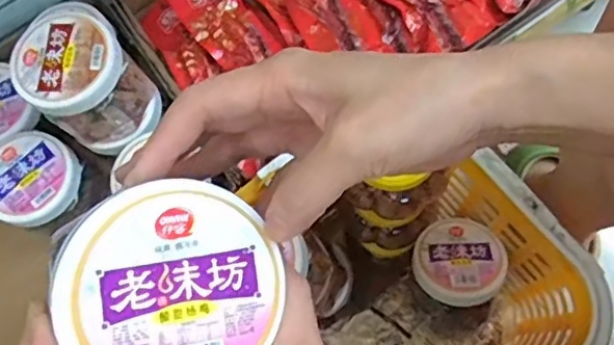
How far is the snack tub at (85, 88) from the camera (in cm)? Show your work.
Edges: (36, 17), (129, 144)
True span ~ 14.0 cm
Apparent span = sqrt((129 - 36)**2 + (144 - 17)**2) = 157 px
Focal length ~ 620 px
Distance from the camera = focal length * true span / apparent span = 620 * 14.0 / 157 = 55.3 cm
